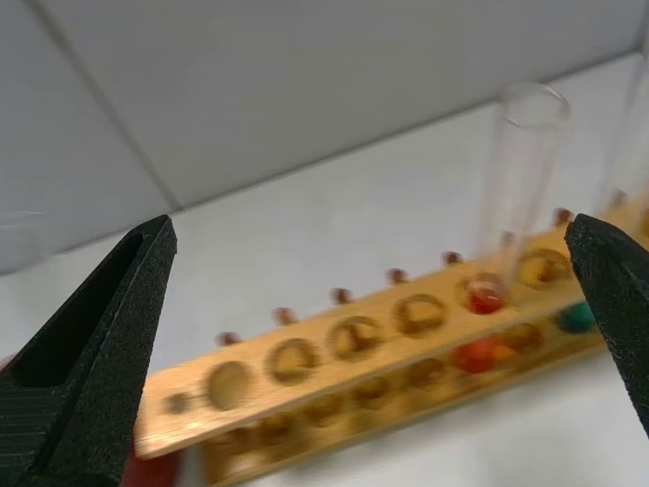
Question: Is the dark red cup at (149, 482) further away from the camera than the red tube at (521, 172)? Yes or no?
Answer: Yes

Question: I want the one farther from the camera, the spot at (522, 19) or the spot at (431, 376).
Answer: Out of the spot at (522, 19) and the spot at (431, 376), the one further from the camera is the spot at (522, 19).

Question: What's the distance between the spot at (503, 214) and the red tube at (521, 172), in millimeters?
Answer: The vector from the spot at (503, 214) to the red tube at (521, 172) has a length of 22 millimeters.

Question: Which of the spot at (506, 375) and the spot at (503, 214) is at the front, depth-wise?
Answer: Weighing the spot at (506, 375) against the spot at (503, 214) for camera distance, the nearer is the spot at (503, 214).

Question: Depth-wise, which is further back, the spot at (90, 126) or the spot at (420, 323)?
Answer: Looking at the spot at (90, 126) and the spot at (420, 323), the one further back is the spot at (90, 126).

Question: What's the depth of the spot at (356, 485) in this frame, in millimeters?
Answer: From the viewpoint of this photo, the spot at (356, 485) is 266 millimeters away.

